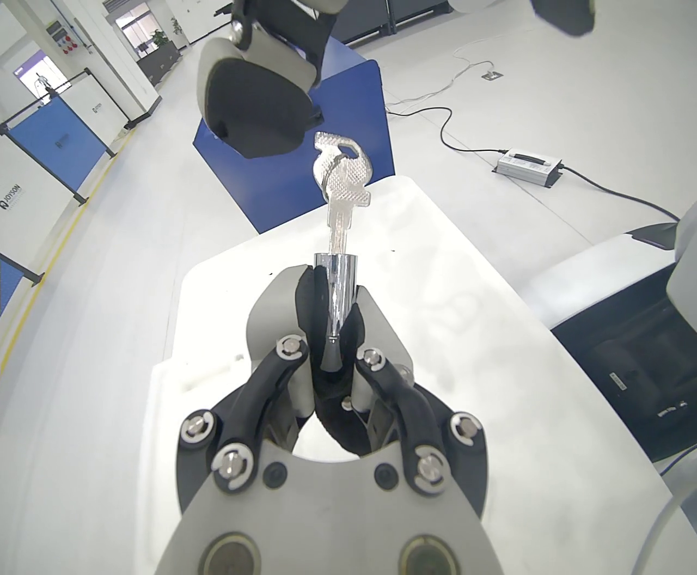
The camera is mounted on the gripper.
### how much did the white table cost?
i can't tell what the table cost from a photo.

### Let me know how far beyond the spot near x=360, y=87 the grey box near x=526, y=169 sits along the viewing direction.
69.7 centimetres, approximately.

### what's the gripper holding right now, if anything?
it's holding a shiny silver cylinder-shaped metal piece upright between its fingers.

### Measure point x=338, y=530 to the spot near x=360, y=87, straight line.
I get 65.2 centimetres.

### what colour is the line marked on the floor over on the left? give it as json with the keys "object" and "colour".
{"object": "floor line", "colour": "yellow"}

### How far does the camera sit from point x=548, y=155?
Roughly 129.8 centimetres.

